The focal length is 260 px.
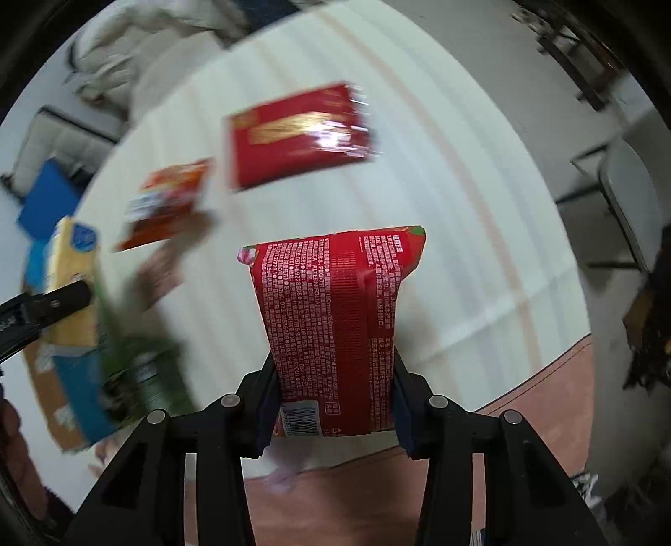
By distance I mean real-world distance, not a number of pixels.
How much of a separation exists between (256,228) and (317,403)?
11.8 centimetres

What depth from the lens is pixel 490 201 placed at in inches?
5.16

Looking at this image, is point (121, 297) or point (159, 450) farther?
point (121, 297)

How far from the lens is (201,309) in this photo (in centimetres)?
18.0

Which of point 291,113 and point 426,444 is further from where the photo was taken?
point 291,113

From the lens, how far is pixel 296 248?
0.287 ft

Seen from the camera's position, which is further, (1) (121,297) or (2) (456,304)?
(1) (121,297)

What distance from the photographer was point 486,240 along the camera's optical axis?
13.4cm

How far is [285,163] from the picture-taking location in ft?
0.511

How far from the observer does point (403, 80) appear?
13.3 centimetres

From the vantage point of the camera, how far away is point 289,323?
0.281ft

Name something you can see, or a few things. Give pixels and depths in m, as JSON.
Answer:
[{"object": "red tissue pack", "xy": [336, 319], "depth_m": 0.084}]

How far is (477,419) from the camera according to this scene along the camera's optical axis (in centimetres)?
6.4

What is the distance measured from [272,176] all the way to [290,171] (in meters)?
0.013

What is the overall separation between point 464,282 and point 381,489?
0.579 ft

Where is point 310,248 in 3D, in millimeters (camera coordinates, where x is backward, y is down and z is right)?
(-87, -12, -6)

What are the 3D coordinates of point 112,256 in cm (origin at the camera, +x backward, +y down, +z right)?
(-20.0, -2.9, -22.9)

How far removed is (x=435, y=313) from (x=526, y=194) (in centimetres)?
10.1
